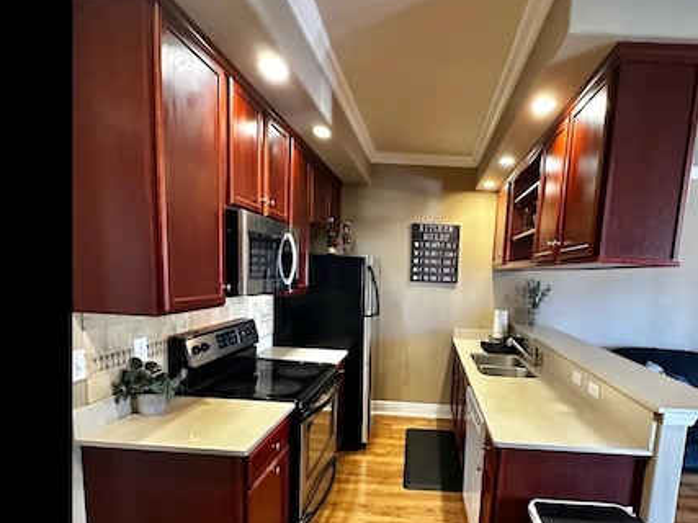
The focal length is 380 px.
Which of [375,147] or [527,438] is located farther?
[375,147]

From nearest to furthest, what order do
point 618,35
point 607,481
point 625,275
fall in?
point 618,35 < point 607,481 < point 625,275

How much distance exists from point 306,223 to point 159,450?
5.32 feet

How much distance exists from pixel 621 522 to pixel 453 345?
7.43ft

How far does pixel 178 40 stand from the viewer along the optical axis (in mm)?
1359

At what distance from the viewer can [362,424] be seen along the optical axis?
3.12 meters

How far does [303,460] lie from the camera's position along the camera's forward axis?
77.5 inches

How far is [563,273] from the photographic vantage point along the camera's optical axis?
11.6 feet

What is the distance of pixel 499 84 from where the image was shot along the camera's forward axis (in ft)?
6.78

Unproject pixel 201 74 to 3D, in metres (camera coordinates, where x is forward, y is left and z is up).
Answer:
(1.49, 0.52, 0.68)

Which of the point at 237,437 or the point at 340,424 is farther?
the point at 340,424

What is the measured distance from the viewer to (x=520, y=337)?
3.10 meters

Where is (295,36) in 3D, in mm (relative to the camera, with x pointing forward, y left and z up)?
(1597, 206, 911)

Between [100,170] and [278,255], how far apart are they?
95cm

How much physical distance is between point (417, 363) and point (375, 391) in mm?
515

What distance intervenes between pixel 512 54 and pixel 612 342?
3.15m

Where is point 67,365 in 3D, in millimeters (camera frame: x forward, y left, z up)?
(555, 348, -131)

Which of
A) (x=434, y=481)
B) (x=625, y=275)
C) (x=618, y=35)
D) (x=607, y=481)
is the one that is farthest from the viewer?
(x=625, y=275)

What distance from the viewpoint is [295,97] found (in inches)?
76.0

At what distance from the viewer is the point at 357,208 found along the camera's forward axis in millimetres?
3966

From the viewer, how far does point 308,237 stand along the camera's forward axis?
9.40ft

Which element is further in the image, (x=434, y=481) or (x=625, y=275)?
(x=625, y=275)

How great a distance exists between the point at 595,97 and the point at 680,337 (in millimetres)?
3342
